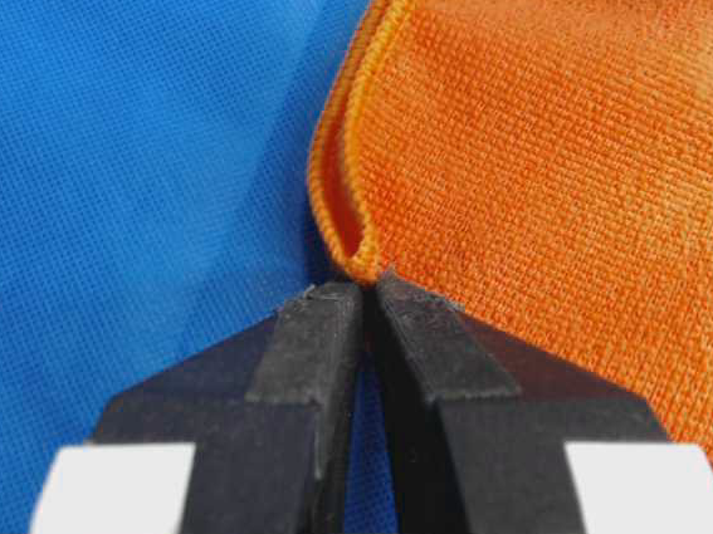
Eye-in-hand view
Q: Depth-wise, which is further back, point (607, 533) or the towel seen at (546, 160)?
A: the towel seen at (546, 160)
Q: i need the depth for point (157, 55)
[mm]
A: 172 mm
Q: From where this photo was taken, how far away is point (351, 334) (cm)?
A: 13.3 cm
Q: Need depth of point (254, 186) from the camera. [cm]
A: 16.6 cm
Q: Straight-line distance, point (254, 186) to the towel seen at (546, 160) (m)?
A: 0.060 m
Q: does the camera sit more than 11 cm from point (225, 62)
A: yes
